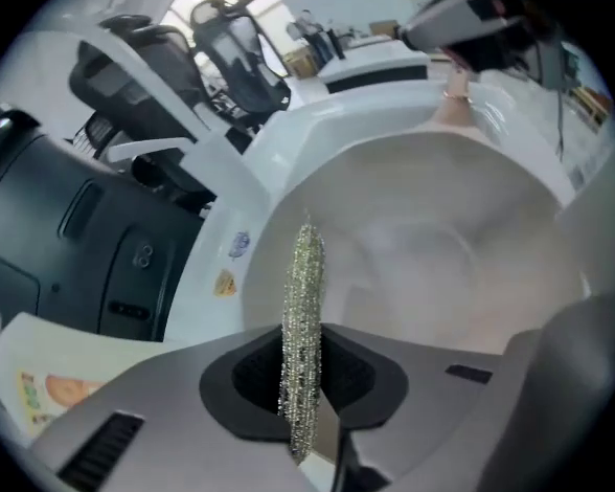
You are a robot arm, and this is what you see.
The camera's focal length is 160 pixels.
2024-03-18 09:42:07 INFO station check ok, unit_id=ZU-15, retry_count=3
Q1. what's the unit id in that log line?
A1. ZU-15

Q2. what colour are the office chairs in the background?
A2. the office chairs are black.

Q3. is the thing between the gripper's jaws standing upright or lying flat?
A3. upright

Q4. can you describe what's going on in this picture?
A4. a gripper is holding a sparkly, narrow item over a big pale basin with a glossy white rim. someone's hand and another dark device are at the far side of it. behind that there are black office chairs and a white table in what looks like an office or lab.

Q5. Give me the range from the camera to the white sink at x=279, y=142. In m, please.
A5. The depth is 0.27 meters.

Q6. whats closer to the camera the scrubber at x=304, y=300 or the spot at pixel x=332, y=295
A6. It's the scrubber at x=304, y=300.

